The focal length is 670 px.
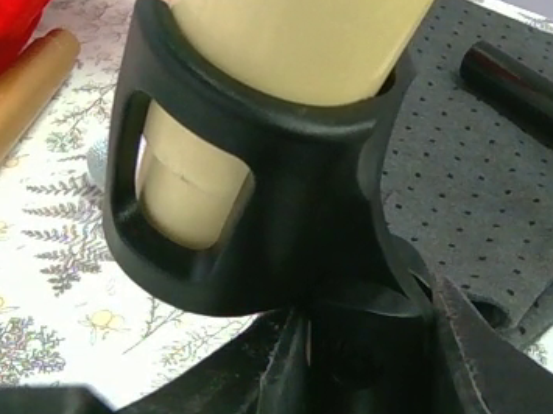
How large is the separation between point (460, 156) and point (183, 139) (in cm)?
38.0

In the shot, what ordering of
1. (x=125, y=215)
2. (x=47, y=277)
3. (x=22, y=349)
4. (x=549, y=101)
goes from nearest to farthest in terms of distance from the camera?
(x=125, y=215)
(x=22, y=349)
(x=47, y=277)
(x=549, y=101)

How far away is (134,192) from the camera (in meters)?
0.108

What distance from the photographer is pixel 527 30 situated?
1.919 feet

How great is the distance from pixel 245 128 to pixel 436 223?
319 mm

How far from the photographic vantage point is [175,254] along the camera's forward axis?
10.7 cm

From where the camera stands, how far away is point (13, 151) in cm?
44.3

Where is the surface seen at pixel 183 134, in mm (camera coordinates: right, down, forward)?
(-12, -10, 95)

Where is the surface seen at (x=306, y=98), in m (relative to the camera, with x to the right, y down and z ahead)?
(0.004, -0.014, 0.089)

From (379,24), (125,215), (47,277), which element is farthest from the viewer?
(47,277)

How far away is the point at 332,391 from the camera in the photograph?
116mm

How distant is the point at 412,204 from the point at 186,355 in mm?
161

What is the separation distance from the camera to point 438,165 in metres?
0.439

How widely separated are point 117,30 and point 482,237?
0.347 m

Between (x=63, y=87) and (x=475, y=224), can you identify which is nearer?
(x=475, y=224)

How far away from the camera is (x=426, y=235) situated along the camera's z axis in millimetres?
376

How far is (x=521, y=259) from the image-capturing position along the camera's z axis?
35.3 centimetres

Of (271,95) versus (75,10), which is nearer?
(271,95)

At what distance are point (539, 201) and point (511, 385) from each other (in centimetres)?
35.0

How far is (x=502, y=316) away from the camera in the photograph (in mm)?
314

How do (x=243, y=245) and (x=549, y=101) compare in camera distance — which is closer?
(x=243, y=245)

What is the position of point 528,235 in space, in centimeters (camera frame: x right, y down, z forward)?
(14.8, 1.7, 37.6)

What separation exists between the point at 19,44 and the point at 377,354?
42.3cm
